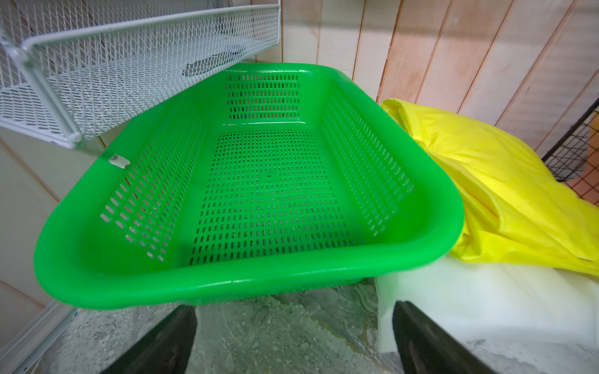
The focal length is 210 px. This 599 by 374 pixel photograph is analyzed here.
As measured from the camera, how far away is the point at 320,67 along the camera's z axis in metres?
0.341

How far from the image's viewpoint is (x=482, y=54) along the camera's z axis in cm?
31.6

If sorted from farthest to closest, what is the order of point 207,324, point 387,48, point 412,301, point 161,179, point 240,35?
1. point 387,48
2. point 240,35
3. point 161,179
4. point 207,324
5. point 412,301

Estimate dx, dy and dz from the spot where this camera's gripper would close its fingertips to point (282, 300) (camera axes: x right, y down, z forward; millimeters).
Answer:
(-12, 42, 89)

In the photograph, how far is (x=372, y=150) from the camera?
21.4 centimetres

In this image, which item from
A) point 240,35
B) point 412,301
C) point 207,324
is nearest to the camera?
point 412,301

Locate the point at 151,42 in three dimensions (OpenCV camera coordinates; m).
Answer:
(-0.098, -0.093, 0.142)

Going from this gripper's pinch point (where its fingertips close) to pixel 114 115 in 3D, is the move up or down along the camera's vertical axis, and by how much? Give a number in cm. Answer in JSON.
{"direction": "up", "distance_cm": 9.3}

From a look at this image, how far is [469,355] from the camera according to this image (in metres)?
0.063

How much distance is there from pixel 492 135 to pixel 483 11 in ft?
0.602

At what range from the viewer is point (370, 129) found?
22.0 cm

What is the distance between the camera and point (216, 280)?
10.0 cm

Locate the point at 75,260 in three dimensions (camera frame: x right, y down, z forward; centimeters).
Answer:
(-11.7, 3.5, 11.0)

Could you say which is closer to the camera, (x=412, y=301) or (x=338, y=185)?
(x=412, y=301)

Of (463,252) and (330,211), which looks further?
(330,211)

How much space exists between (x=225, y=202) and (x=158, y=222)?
0.081 metres

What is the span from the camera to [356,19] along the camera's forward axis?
0.324 metres

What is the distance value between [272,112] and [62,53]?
0.295 m

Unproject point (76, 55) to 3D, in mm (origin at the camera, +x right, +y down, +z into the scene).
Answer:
(-112, -63, 107)

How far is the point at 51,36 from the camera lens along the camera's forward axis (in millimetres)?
93

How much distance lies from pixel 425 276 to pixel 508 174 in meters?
0.121

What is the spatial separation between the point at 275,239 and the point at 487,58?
0.403 m

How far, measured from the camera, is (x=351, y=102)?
264 mm

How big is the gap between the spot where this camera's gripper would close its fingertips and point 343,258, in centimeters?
3.2

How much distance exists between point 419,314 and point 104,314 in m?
0.238

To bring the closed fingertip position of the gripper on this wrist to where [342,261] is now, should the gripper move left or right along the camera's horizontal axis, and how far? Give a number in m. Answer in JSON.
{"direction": "right", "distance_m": 0.024}

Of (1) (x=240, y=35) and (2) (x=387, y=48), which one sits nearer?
(1) (x=240, y=35)
